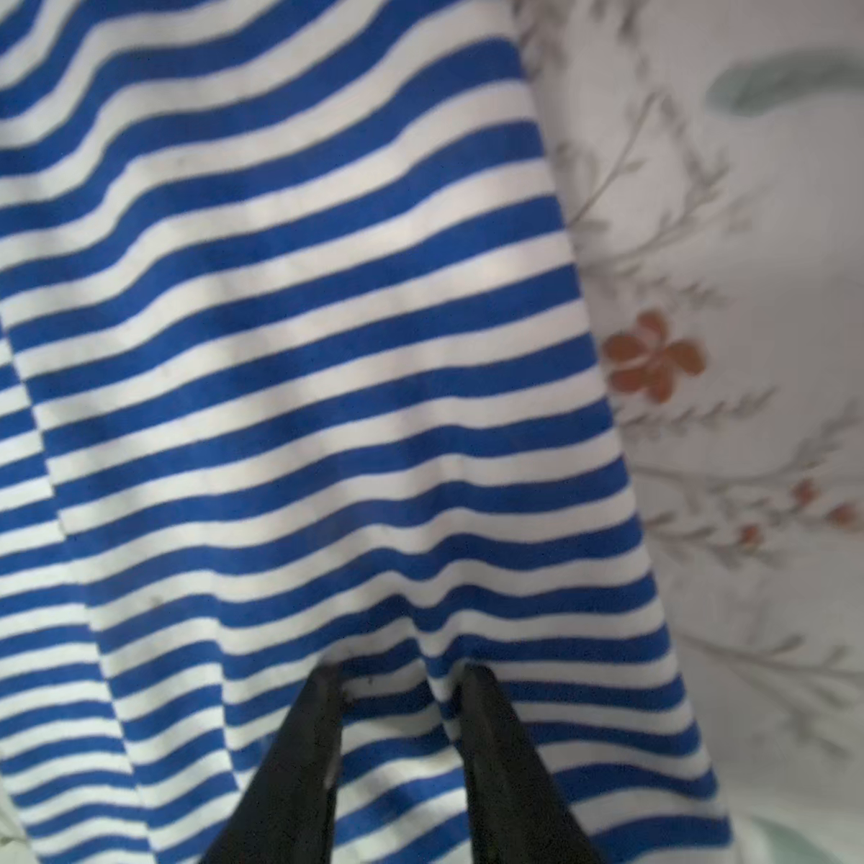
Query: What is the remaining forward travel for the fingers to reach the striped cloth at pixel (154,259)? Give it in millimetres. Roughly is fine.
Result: approx. 24mm
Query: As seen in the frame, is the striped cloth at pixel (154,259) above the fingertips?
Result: yes
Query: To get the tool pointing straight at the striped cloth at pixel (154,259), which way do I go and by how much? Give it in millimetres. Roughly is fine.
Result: left by 41mm and up by 73mm
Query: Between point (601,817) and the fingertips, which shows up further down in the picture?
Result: point (601,817)
